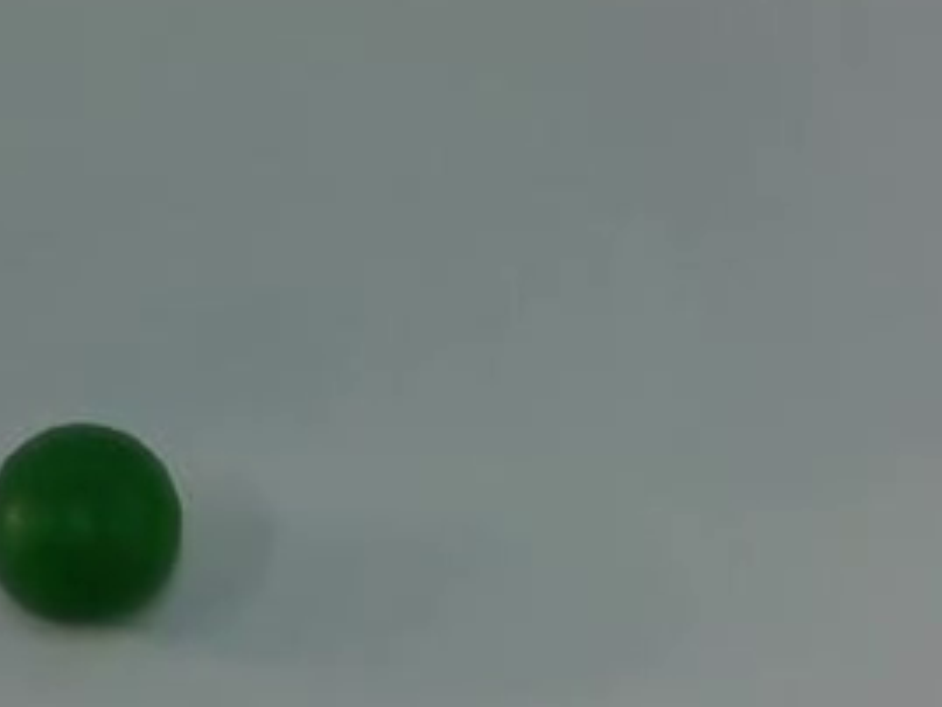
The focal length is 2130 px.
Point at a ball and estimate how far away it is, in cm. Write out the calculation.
Pixel: (82, 505)
Endpoints: (82, 425), (82, 621)
Size in the image = 621 - 425 = 196 px
Real size ≈ 4.3 cm
Distance from the camera = focal length * real size / size in the image = 2130 * 4.3 / 196 = 46.7 cm
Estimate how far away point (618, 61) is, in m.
0.601
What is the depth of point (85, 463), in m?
0.461
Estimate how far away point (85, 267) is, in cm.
55.1
